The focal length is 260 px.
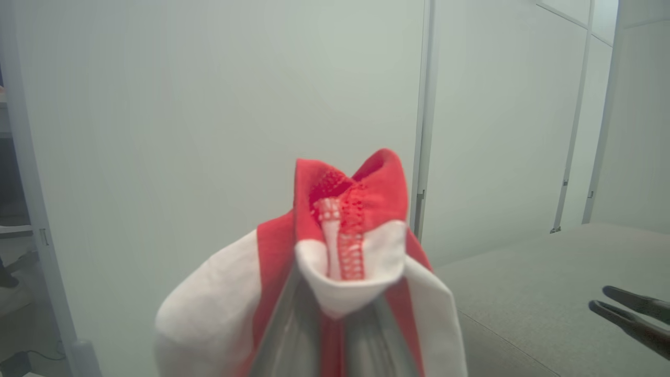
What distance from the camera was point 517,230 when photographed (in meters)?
1.268

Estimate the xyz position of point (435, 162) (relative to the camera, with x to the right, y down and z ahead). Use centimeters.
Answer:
(36.3, -13.6, 92.9)

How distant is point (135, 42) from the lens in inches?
18.98

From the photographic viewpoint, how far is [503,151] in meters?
1.074

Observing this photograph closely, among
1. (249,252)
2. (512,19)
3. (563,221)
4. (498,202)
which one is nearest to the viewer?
(249,252)

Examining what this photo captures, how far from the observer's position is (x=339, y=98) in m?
0.708

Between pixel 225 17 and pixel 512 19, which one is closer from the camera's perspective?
pixel 225 17

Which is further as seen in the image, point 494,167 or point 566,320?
point 494,167

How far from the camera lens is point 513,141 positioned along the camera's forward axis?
1.082 meters

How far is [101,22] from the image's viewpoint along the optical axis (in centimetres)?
45.0

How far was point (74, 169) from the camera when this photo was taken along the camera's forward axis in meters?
0.477

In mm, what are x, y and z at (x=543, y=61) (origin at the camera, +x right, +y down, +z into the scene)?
(876, -585, 1037)

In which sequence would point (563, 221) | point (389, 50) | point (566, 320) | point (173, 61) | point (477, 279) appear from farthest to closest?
point (563, 221) → point (389, 50) → point (477, 279) → point (173, 61) → point (566, 320)

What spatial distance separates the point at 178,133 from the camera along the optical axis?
1.801ft

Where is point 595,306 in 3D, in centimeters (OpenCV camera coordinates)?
(48.8, 20.1, 45.4)

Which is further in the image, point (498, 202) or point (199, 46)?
point (498, 202)

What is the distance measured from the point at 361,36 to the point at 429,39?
254 millimetres

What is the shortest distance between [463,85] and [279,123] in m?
0.676

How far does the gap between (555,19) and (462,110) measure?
63.5cm

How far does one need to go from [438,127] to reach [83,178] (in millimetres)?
980

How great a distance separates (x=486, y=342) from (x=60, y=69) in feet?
3.055

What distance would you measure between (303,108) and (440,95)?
0.497 m

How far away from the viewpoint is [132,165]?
1.707 ft
